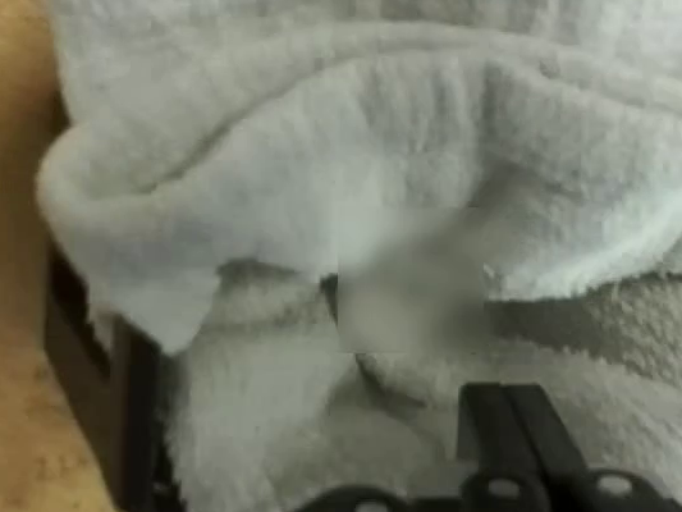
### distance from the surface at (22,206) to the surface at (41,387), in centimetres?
Approx. 5.6 cm

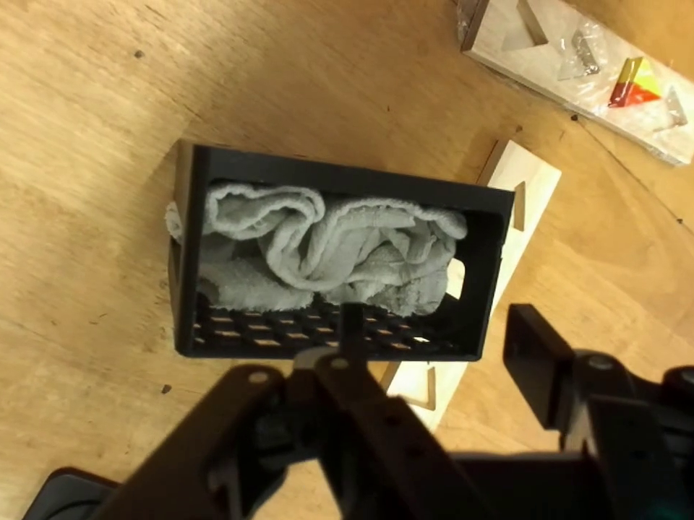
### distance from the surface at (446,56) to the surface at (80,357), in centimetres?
Approx. 29.3 cm

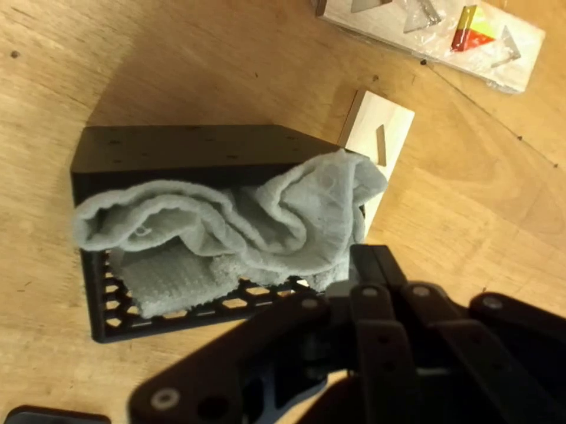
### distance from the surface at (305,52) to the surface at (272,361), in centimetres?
Approx. 26.9 cm

